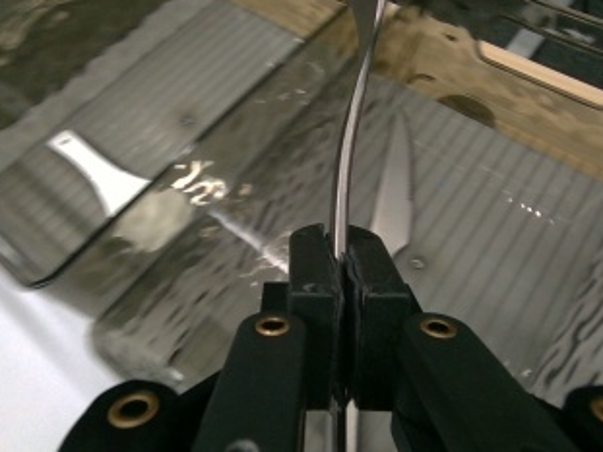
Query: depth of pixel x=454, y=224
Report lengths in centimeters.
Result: It's about 24.2 centimeters away.
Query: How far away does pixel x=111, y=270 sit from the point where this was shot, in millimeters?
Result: Somewhere near 182 millimeters.
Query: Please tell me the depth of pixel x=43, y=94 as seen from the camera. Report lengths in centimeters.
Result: Somewhere near 29.7 centimeters.
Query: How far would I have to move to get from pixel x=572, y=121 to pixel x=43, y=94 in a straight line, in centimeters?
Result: Around 34.9 centimeters, point to point.
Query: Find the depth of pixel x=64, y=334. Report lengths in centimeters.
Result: Somewhere near 22.3 centimeters.
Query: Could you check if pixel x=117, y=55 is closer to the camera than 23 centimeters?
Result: no
